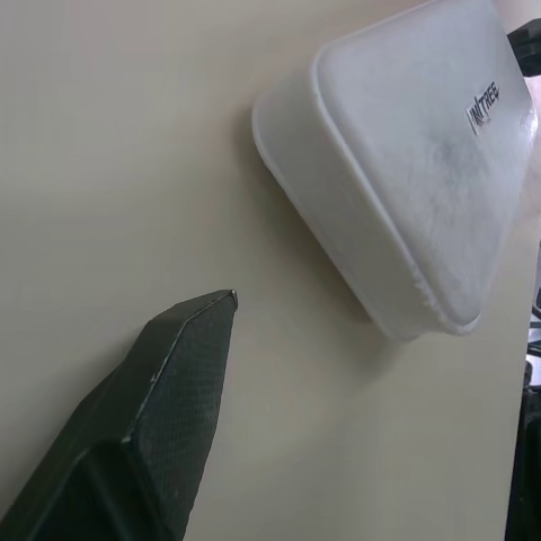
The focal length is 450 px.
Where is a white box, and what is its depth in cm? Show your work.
Position in the image: (397, 141)
Opposite edges: (357, 33), (477, 320)
Size in pixels = sqrt((477 - 357)^2 + (320 - 33)^2) = 311 px
Real size: about 8.0 cm
Depth = focal length * real size / size in pixels = 450 * 8.0 / 311 = 11.6 cm
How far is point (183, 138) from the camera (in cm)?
10.6
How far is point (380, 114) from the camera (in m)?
0.106
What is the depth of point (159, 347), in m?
0.068
